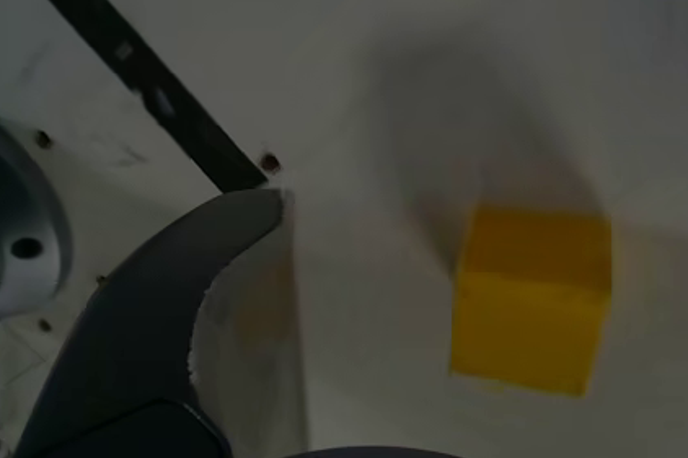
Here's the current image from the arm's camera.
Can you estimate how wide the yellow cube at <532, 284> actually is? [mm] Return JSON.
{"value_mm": 38}
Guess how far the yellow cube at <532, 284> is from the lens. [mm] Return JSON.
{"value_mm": 169}
